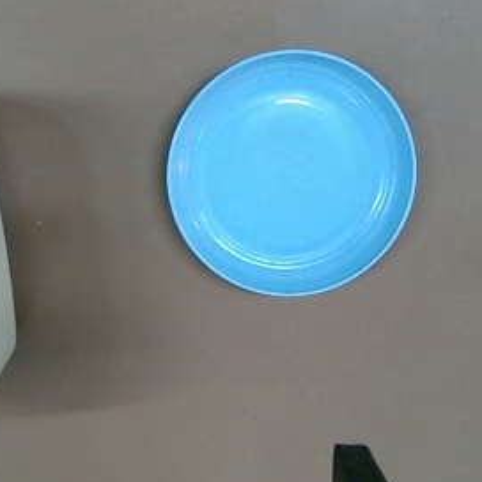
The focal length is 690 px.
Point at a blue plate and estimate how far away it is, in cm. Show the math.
Pixel: (291, 156)
Opposite edges: (167, 172), (415, 172)
Size in the image = 415 - 167 = 248 px
Real size ≈ 20.0 cm
Depth = focal length * real size / size in the image = 690 * 20.0 / 248 = 55.6 cm
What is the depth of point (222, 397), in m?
0.608
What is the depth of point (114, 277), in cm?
58.8
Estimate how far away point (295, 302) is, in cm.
59.2
